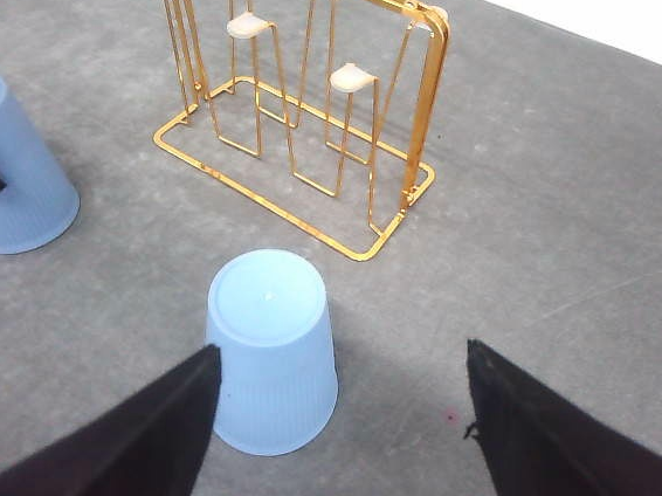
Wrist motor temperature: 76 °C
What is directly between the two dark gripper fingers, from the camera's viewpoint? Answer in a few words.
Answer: A small red spot and dark mark
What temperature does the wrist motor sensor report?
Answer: The wrist motor sensor reports 76 °C.
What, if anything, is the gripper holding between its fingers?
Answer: The gripper isn't holding anything between its fingers.
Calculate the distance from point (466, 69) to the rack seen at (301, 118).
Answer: approx. 20.3 centimeters
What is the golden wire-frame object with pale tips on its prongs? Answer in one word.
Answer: Rack
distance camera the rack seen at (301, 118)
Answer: approx. 50.7 centimeters
